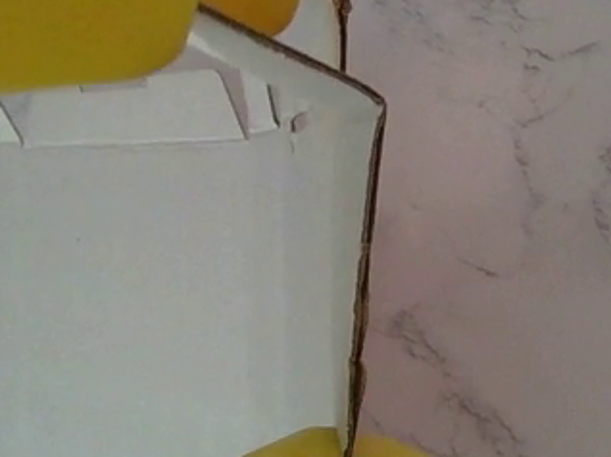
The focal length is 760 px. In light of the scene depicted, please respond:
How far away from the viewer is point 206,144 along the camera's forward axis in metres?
0.275

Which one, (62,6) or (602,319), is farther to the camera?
(602,319)

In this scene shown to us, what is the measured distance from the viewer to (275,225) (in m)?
0.268

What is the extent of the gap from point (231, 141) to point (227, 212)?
0.026 m

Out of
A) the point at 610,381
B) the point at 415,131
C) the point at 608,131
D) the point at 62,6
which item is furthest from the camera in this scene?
the point at 415,131

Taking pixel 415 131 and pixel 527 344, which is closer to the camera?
pixel 527 344

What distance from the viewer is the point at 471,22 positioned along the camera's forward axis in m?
0.324

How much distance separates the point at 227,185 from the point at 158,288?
49 millimetres

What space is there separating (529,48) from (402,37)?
0.193 feet

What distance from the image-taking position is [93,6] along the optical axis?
5.6 centimetres

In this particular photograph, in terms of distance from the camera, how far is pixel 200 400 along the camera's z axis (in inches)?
11.09

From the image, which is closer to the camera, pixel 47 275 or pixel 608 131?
pixel 608 131

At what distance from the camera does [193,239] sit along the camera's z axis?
0.281m

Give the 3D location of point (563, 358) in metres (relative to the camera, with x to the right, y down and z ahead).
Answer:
(0.094, 0.047, 0.273)

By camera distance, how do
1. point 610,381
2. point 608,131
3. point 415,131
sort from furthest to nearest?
point 415,131 > point 608,131 > point 610,381

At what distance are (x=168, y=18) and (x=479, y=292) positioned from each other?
9.85 inches

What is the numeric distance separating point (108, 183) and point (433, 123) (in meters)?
0.136

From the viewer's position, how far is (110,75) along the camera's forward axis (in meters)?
0.060

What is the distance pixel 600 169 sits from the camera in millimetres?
283

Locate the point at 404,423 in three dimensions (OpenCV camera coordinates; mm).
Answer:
(38, 75, 295)

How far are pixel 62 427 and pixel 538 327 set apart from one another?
196 mm

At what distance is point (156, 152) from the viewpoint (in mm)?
285

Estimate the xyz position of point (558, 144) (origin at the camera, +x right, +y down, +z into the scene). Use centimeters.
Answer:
(10.0, -3.3, 29.3)
